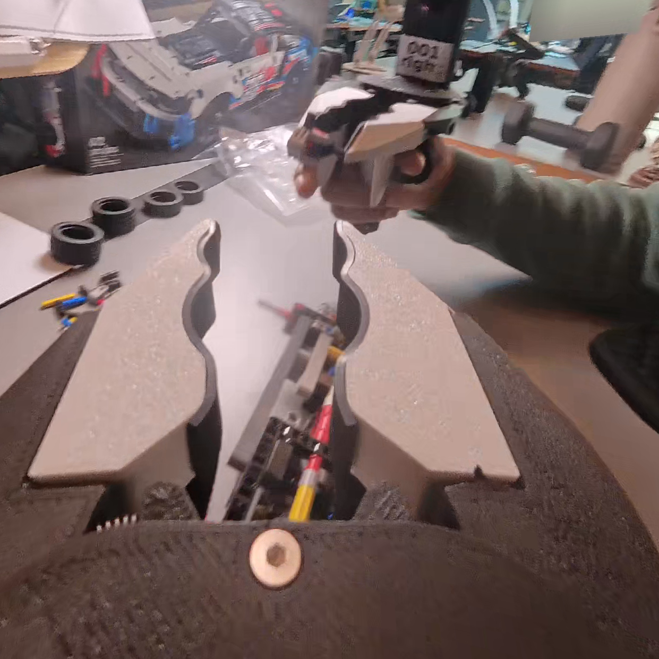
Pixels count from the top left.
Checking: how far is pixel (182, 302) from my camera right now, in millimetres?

It's roughly 93 millimetres from the lens.

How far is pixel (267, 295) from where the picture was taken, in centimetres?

Around 37.2 centimetres.

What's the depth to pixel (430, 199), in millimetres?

I'd say 369 millimetres.

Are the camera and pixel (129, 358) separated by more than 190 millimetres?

No

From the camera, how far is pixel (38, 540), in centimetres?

5.6 centimetres or so.

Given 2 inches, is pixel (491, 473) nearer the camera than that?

No

